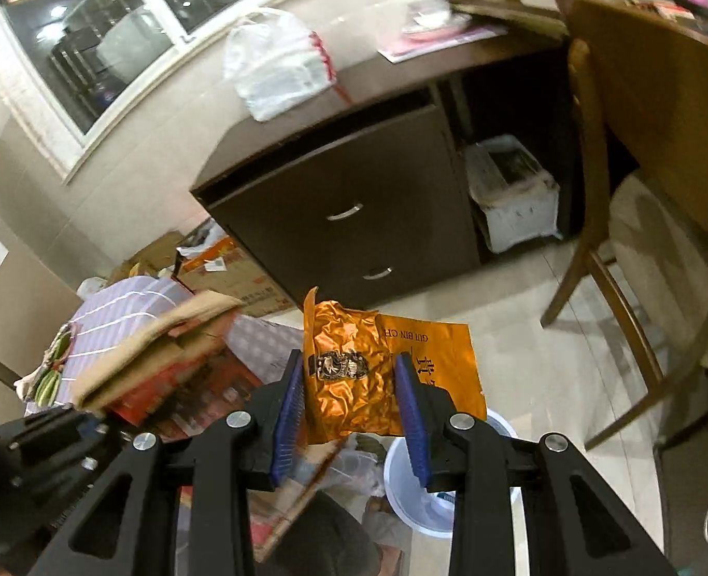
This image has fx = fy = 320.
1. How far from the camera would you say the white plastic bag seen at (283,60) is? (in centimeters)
60
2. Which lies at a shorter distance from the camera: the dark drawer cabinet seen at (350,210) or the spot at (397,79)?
spot at (397,79)
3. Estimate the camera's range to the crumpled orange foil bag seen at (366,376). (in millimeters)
110
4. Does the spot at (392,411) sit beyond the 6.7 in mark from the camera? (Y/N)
N
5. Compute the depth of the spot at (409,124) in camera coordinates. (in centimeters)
54
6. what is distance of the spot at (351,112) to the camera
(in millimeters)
543
